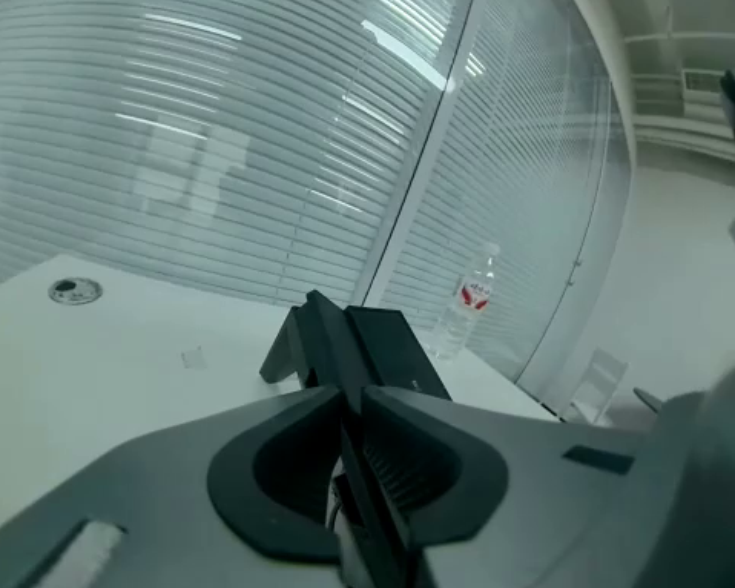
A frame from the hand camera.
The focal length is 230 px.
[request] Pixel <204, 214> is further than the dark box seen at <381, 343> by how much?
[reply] Estimated 106 millimetres.
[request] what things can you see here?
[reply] a plastic bottle, a white table, window blinds, a black object, a white chair and the gripper
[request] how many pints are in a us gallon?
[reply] there are 8 pints in a us gallon.
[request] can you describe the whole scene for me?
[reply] a gripper with dark fingers is over a white table, with a black object just past its tips and a clear plastic bottle further along. behind the table there are glass panels with pale blinds, and a white chair sits off to the right in what looks like an office.
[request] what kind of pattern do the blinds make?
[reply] thin horizontal stripes
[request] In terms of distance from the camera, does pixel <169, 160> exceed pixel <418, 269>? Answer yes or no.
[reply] no
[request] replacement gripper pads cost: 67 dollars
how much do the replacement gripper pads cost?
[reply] 67 dollars
